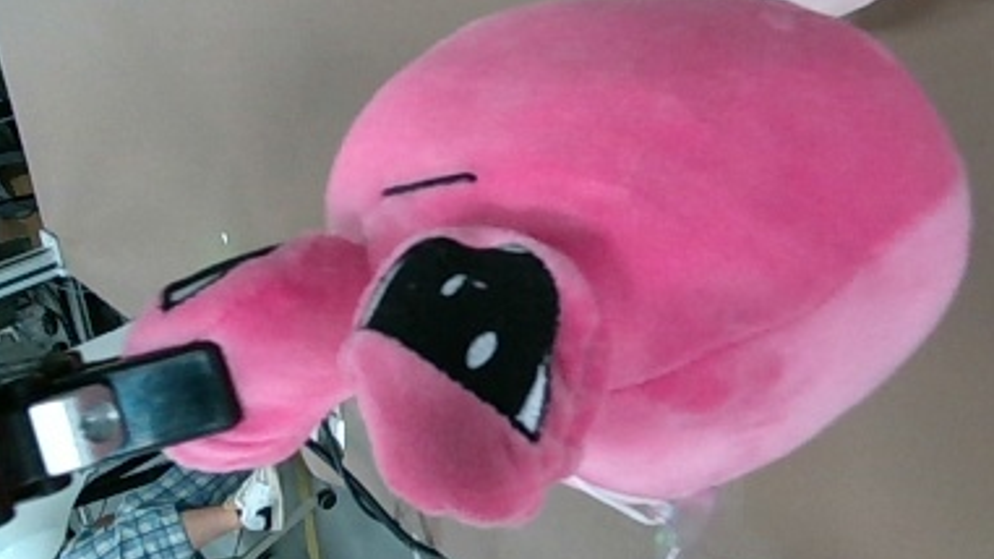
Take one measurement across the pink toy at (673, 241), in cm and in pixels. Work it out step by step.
True size: about 20.0 cm
Endpoints: (141, 319), (967, 199)
Apparent size = sqrt((967 - 141)^2 + (319 - 199)^2) = 835 px
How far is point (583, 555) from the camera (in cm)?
90.2
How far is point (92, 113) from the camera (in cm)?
130.9
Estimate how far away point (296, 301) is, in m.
0.256
